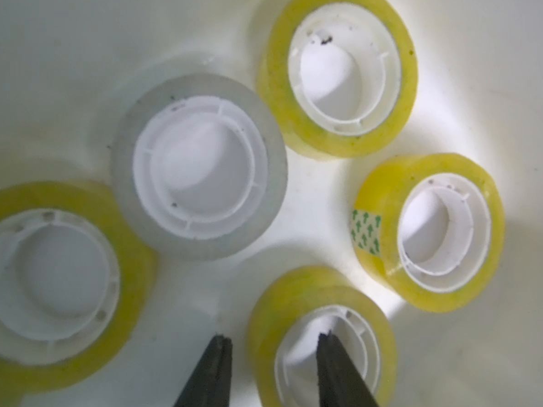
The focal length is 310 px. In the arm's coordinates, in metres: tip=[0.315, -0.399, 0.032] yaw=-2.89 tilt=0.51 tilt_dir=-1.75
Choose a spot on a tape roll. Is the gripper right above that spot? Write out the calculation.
Tape roll: at (427, 221)
Spot straight below the gripper: (272, 347)
Offset right in the picture ~ 0.063 m
Offset up in the picture ~ 0.032 m
Picture right, in the arm's axes = (cos(yaw), sin(yaw)) = (cos(-2.89), sin(-2.89)) = (-0.969, -0.249)
Picture up, in the arm's axes = (-sin(yaw), cos(yaw)) = (0.249, -0.969)
Move = offset right * picture right + offset up * picture up = 0.063 * (-0.969, -0.249) + 0.032 * (0.249, -0.969) = (-0.053, -0.047) m
Goal = tip + move = (0.315, -0.399) + (-0.053, -0.047) = (0.262, -0.446) m
Length of the move = sqrt((-0.053)**2 + (-0.047)**2) = 0.071 m
Lined up (within 0.02 m)? 0.071 >= 0.02, so no
